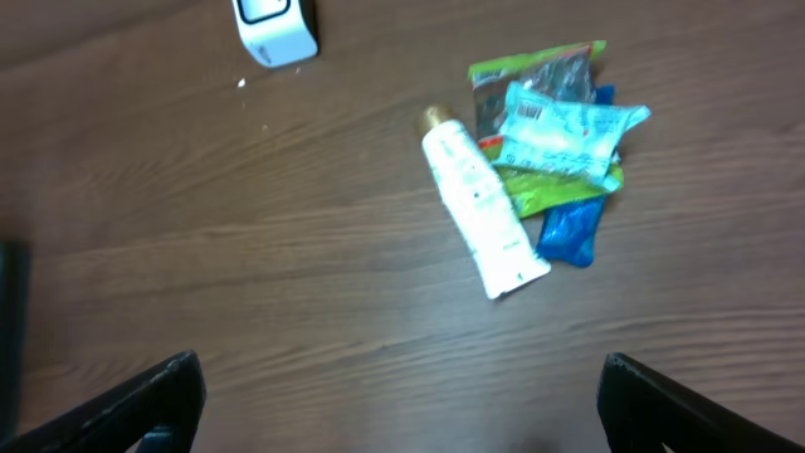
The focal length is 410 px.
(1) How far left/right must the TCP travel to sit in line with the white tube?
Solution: right: 7.7 centimetres
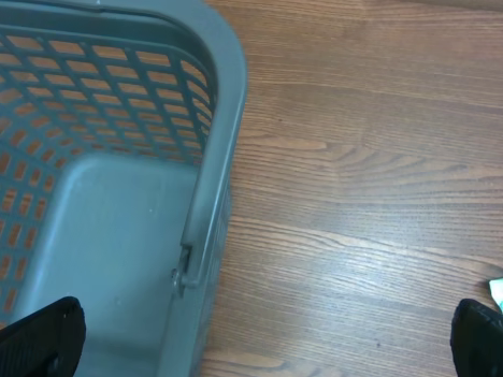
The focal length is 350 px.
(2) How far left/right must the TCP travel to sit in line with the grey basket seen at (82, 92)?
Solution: left: 16.7 centimetres
